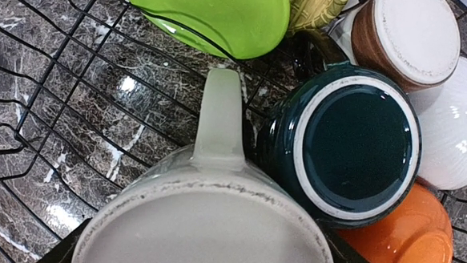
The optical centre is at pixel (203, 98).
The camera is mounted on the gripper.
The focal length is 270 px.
To reach the mug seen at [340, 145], what x, y, z offset in cm should be added to the fingertip position? Axes are the camera's: x right, y down, z forward.
=> (6.3, -3.0, 2.2)
